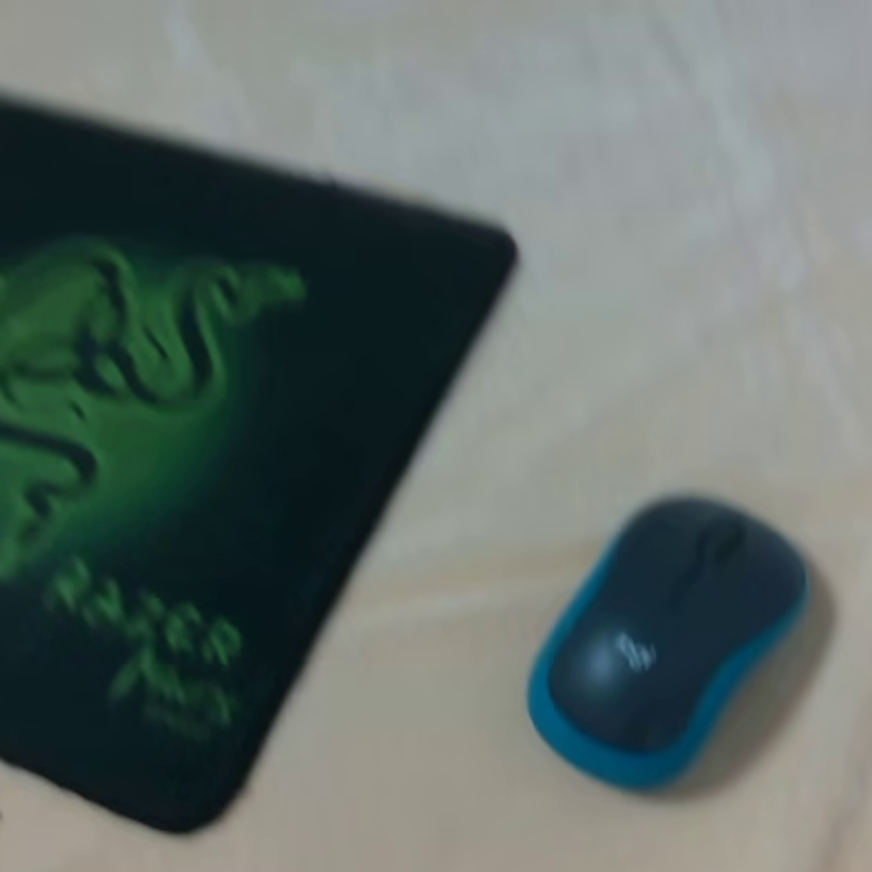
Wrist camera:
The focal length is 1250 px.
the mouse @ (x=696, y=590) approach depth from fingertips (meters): 0.223
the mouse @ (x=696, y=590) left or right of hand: right
